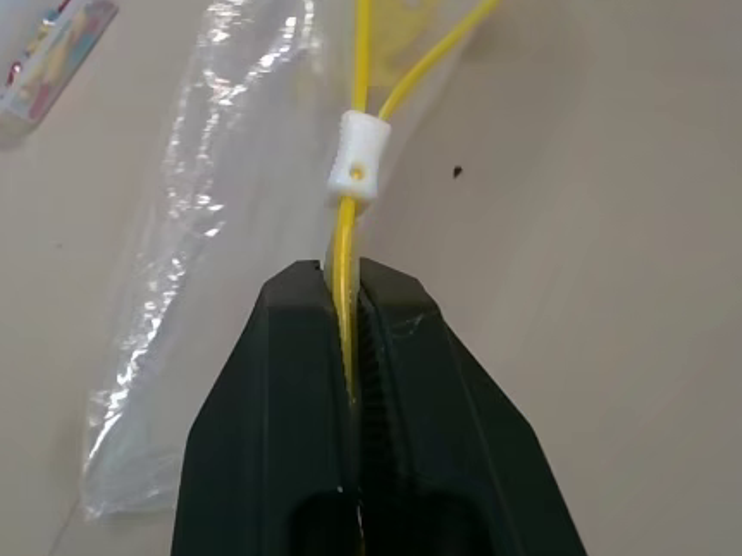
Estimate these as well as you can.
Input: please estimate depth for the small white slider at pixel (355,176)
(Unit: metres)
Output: From the lens, the small white slider at pixel (355,176) is about 0.090 metres away.
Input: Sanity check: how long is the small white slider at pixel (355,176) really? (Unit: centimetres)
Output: The estimate for the length of the small white slider at pixel (355,176) is 1.1 centimetres.
